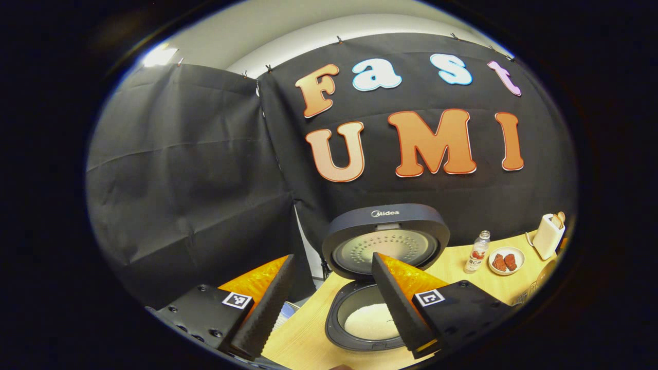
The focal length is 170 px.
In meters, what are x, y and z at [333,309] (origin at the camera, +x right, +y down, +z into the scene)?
(0.008, 0.280, 0.241)

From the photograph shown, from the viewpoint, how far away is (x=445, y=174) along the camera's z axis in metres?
0.535

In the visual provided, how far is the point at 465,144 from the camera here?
1.482 feet

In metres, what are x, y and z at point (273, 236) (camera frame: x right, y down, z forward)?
(-0.310, 0.316, 0.844)

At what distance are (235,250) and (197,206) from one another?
0.272 metres

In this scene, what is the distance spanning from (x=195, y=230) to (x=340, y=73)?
1.053 meters

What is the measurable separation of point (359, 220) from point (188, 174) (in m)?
0.661

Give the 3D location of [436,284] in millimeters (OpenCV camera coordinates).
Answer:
(70, 73, 72)

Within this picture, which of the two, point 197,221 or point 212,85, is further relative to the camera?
point 212,85

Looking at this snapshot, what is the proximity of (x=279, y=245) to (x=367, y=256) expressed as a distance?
0.731m

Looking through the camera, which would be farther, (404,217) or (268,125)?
(268,125)

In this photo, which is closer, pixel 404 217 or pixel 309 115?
pixel 404 217

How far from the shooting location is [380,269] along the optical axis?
0.374 ft

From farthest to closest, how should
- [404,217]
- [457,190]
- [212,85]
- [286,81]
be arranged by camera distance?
[286,81] > [212,85] > [457,190] > [404,217]

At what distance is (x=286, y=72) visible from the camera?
84.7 centimetres

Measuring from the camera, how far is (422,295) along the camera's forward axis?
0.198ft

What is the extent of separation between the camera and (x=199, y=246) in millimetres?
446

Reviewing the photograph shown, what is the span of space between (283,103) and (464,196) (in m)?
1.178

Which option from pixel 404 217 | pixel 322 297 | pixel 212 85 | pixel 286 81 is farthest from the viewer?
pixel 286 81

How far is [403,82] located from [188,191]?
1009 millimetres

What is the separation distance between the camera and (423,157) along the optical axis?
0.566m

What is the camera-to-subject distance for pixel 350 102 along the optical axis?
684 mm

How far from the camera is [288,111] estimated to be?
93.6cm
